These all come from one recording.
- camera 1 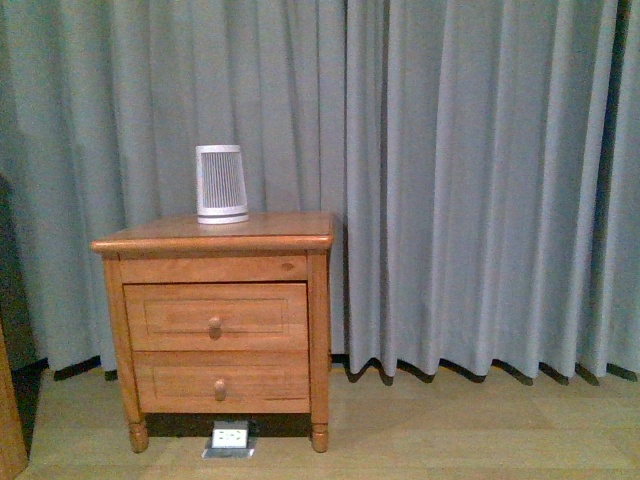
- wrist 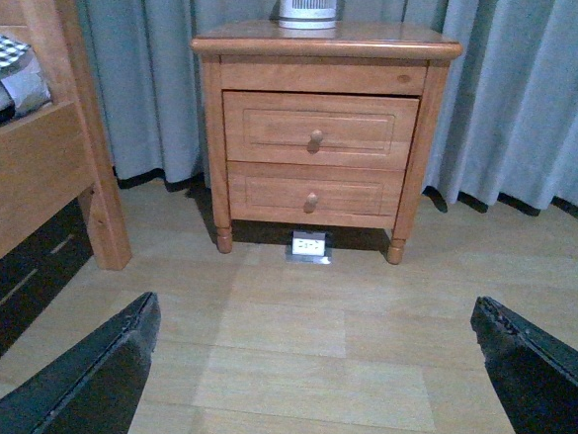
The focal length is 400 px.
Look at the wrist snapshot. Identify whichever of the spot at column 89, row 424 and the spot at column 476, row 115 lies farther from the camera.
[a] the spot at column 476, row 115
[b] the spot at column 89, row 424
a
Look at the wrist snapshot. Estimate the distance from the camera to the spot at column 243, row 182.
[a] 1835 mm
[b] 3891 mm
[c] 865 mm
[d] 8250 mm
c
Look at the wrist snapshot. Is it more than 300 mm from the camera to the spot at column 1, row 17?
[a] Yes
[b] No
a
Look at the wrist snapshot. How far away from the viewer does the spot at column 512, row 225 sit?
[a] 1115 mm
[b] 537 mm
a
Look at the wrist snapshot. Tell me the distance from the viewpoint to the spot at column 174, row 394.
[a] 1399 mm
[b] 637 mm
b
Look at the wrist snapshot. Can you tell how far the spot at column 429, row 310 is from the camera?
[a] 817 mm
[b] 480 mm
a
